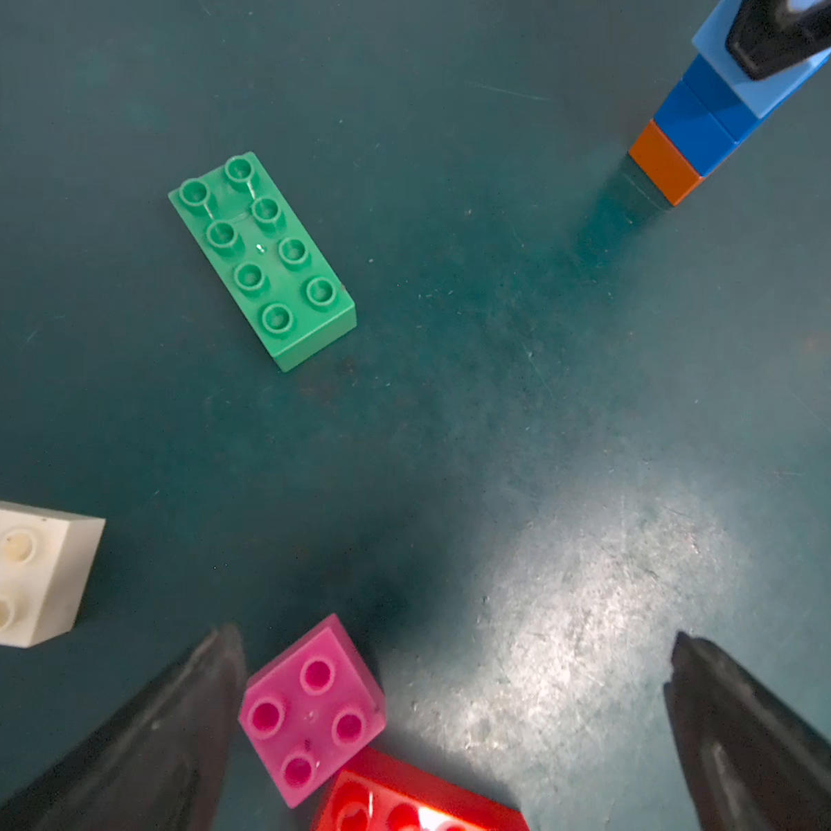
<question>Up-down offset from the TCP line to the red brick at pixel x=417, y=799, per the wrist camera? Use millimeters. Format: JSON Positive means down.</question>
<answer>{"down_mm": 64}</answer>
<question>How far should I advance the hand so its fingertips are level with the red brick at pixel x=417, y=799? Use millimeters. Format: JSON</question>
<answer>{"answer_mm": 8}</answer>
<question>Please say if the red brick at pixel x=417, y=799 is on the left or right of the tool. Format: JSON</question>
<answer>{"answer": "left"}</answer>
